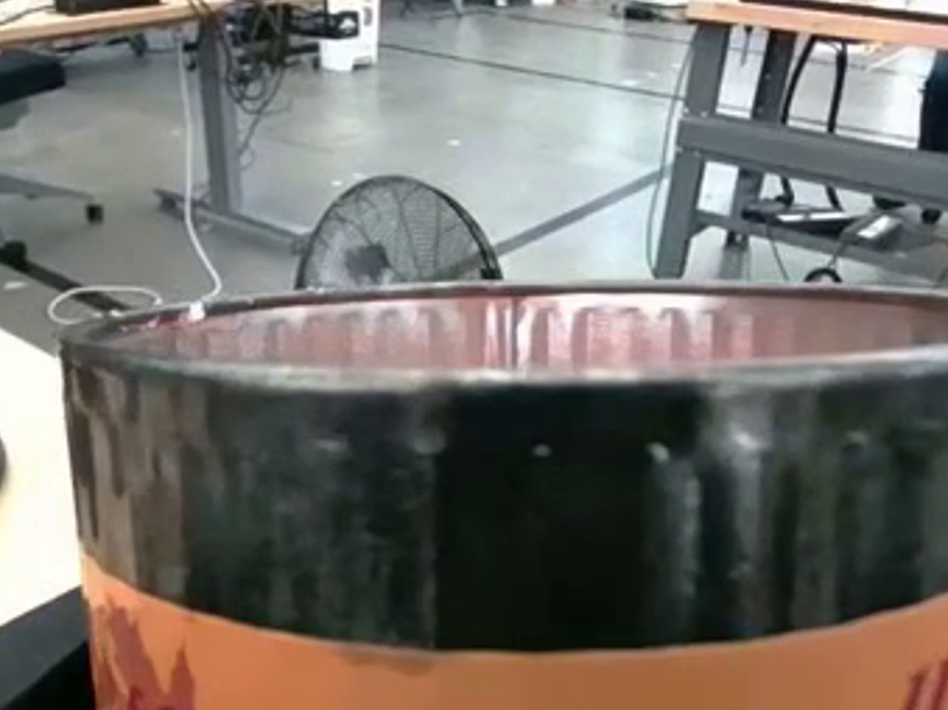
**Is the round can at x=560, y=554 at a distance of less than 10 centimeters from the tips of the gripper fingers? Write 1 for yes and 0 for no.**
1

